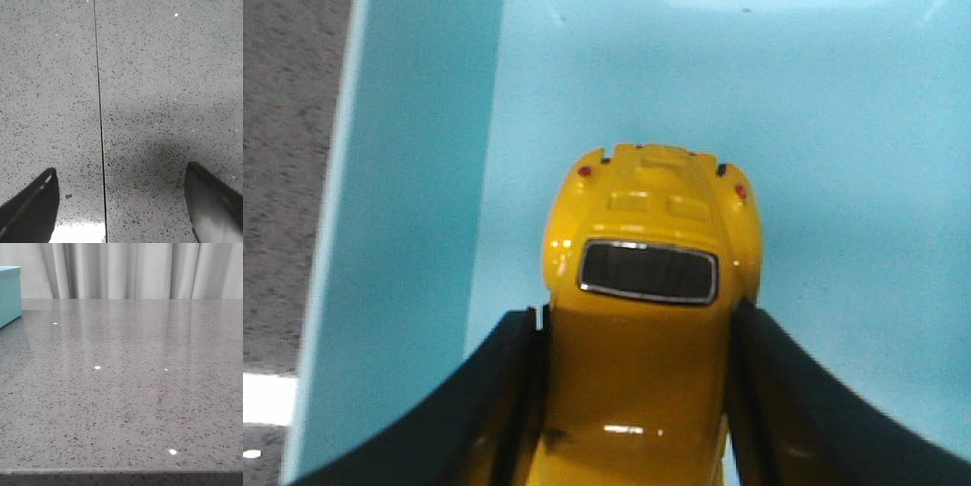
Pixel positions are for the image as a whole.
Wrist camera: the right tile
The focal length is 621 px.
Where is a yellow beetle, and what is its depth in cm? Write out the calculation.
Position in the image: (646, 313)
Edges: (552, 338), (727, 354)
Size in pixels = √((727 - 552)² + (354 - 338)²) = 176 px
True size ≈ 3.3 cm
Depth = focal length × true size / size in pixels = 621 × 3.3 / 176 = 11.6 cm
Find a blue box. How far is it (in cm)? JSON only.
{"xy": [862, 184], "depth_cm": 26.8}
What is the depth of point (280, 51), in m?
0.316
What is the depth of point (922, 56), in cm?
27.0
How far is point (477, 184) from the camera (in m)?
0.285
